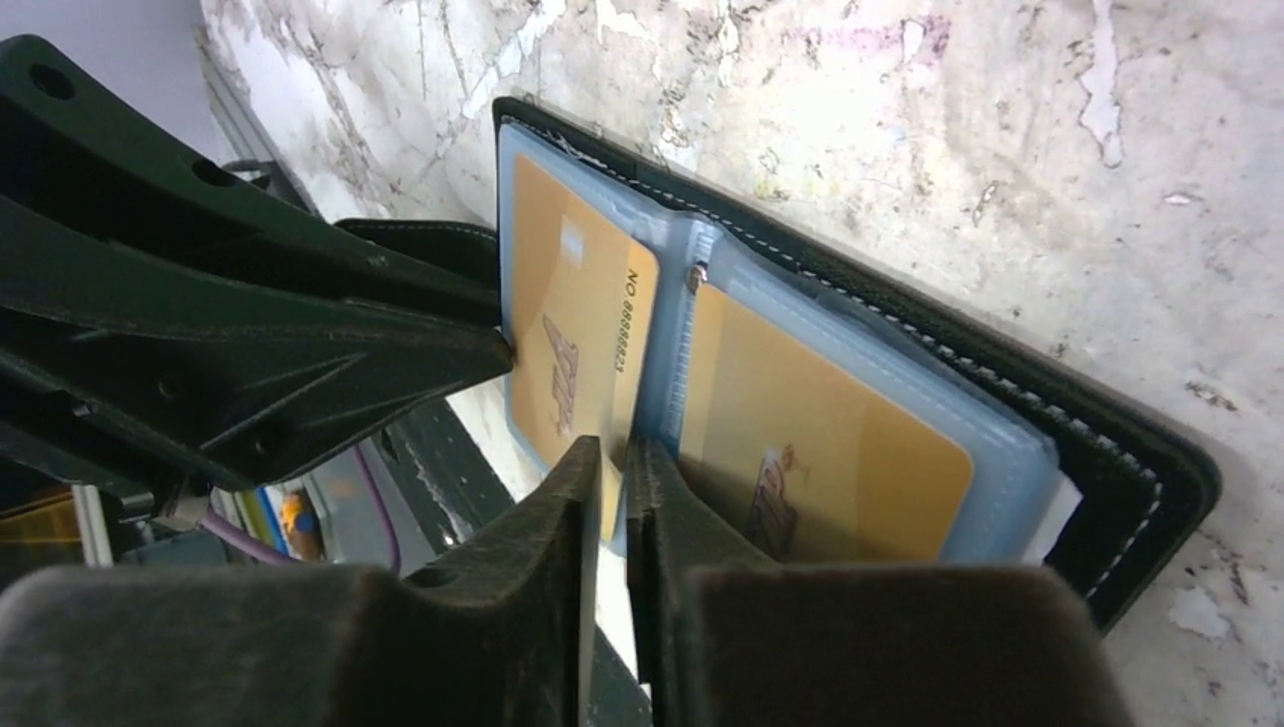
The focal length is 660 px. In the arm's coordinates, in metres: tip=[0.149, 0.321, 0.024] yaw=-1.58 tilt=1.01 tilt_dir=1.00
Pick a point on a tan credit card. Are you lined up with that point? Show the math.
Tan credit card: pixel (818, 465)
Where the gripper would land, going straight down: (656, 433)
Offset right in the picture ~ 0.053 m
Offset up in the picture ~ 0.021 m, ignoring height (the point only appears below the landing spot because of the viewpoint)
Picture right, in the arm's axes = (cos(yaw), sin(yaw)) = (cos(-1.58), sin(-1.58)) = (-0.009, -1.000)
Picture up, in the arm's axes = (-sin(yaw), cos(yaw)) = (1.000, -0.009)
Move = offset right * picture right + offset up * picture up = 0.053 * (-0.009, -1.000) + 0.021 * (1.000, -0.009) = (0.021, -0.053) m
New position = tip + move = (0.149, 0.321) + (0.021, -0.053) = (0.170, 0.268) m
Distance to move = sqrt(0.021**2 + (-0.053)**2) = 0.057 m
Lined up (within 0.02 m)? 0.057 >= 0.02, so no
